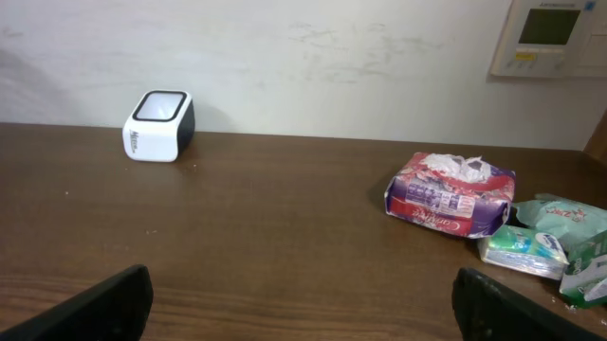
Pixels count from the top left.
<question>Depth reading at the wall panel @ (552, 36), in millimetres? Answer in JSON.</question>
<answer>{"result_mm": 526}</answer>
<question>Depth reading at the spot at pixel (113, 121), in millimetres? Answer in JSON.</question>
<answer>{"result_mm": 641}</answer>
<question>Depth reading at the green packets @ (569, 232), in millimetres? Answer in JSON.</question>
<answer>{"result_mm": 351}</answer>
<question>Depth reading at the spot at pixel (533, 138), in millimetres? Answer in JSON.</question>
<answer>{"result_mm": 619}</answer>
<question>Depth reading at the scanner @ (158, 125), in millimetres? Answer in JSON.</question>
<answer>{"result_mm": 501}</answer>
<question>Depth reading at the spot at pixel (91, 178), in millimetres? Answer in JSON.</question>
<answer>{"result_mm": 465}</answer>
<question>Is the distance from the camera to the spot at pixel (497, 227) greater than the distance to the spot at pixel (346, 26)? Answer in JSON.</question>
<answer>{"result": false}</answer>
